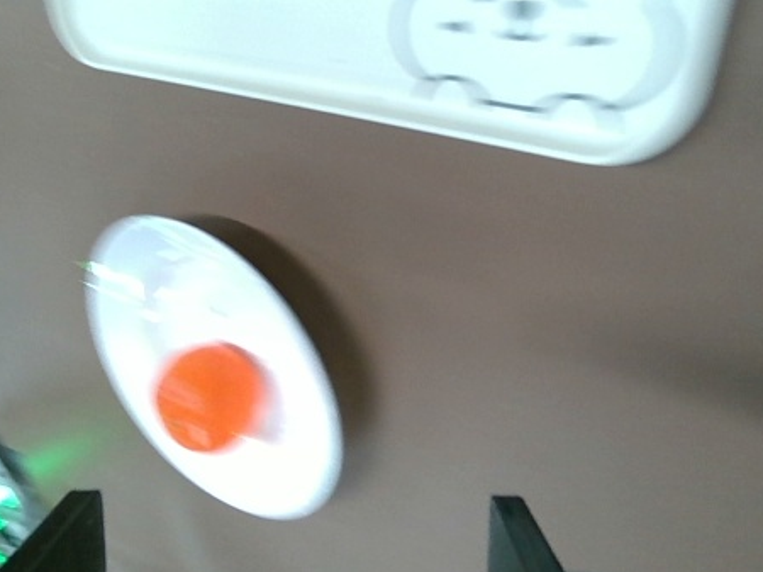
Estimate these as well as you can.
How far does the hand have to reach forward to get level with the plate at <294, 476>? 24.5 centimetres
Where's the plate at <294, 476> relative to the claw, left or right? Left
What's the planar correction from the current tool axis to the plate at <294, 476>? Left: 1.9 centimetres; down: 10.0 centimetres
